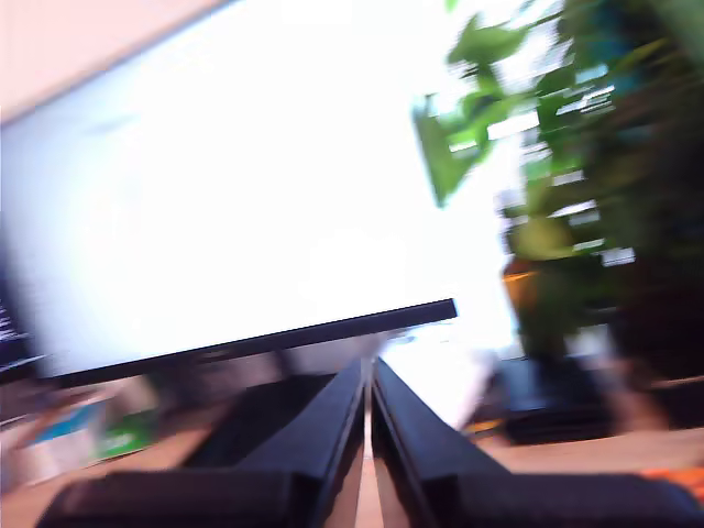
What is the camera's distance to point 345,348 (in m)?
0.66

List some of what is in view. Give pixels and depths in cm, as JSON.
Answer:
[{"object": "houseplant", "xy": [571, 186], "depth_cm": 40.8}, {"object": "bright monitor", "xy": [220, 220], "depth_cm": 49.5}]

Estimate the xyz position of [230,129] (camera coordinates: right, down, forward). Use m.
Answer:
(-0.120, -0.127, 0.470)

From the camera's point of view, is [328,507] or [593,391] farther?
[593,391]

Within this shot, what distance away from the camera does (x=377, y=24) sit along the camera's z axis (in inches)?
16.31

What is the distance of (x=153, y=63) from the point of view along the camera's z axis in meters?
0.48

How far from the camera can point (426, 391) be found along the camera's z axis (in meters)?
0.47

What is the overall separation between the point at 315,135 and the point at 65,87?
0.29 metres

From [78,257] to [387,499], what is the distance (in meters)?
0.57

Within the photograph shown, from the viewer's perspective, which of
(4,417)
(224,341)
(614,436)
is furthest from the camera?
(4,417)

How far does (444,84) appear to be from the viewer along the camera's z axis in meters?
0.43

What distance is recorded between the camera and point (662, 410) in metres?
0.40

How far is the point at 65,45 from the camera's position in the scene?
0.52 meters

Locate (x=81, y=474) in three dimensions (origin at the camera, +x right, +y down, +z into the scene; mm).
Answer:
(-337, 258, 613)

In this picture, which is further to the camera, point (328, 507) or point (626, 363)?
point (626, 363)

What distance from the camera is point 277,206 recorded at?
470mm

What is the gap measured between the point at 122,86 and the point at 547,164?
0.41 m

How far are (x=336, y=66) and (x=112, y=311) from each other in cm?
37.1
